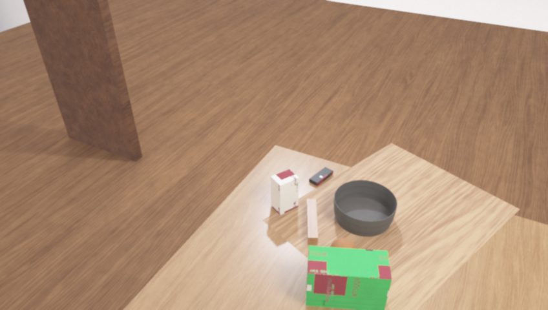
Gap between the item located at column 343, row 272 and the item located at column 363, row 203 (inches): 4.8
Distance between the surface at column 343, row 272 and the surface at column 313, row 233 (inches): 7.5
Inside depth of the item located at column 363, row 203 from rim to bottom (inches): 2.0
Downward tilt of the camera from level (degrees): 36
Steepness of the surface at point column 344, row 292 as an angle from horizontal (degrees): 90
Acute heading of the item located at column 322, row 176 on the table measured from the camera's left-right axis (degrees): 48
